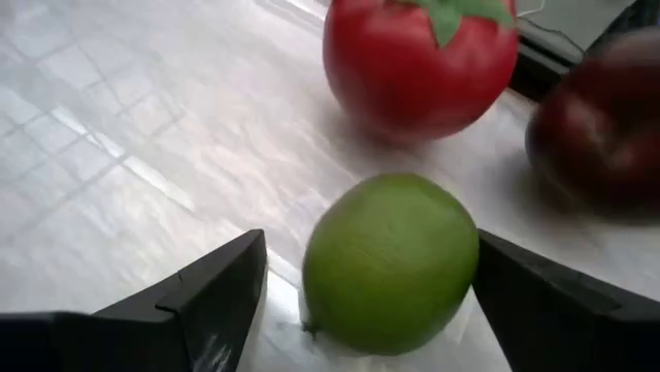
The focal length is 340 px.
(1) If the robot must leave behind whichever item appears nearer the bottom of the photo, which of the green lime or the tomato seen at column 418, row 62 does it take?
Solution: the tomato
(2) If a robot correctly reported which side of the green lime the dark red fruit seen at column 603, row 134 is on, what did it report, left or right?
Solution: right
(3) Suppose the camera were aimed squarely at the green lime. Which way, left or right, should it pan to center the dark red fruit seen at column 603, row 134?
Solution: right
